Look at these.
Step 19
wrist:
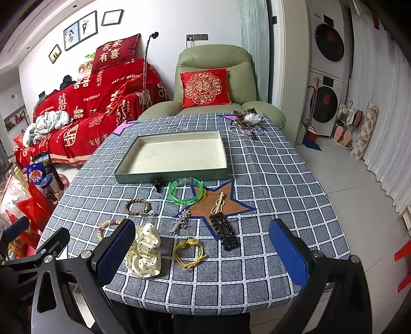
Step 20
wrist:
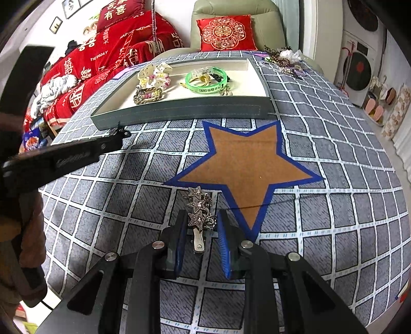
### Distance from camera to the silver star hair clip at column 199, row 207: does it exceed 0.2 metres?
No.

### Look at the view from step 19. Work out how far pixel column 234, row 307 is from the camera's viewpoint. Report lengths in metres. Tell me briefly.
0.170 metres or so.

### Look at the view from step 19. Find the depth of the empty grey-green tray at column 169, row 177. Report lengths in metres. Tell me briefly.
Maybe 0.374 metres.

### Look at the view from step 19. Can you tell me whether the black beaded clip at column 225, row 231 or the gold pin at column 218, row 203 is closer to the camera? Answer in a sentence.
That would be the black beaded clip.

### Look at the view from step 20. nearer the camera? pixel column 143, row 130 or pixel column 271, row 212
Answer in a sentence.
Pretty sure it's pixel column 271, row 212.

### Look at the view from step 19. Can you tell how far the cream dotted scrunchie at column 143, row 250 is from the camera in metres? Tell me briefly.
Around 0.214 metres.

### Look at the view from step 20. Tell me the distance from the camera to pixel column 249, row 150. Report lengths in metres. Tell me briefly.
0.167 metres or so.

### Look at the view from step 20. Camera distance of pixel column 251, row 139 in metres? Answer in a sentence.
The depth is 0.176 metres.

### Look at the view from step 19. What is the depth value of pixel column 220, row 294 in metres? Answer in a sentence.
The camera is 0.190 metres from pixel column 220, row 294.

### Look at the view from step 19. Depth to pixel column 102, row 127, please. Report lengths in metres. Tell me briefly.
Around 1.156 metres.

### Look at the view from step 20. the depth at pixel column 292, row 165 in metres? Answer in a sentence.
The camera is 0.149 metres from pixel column 292, row 165.

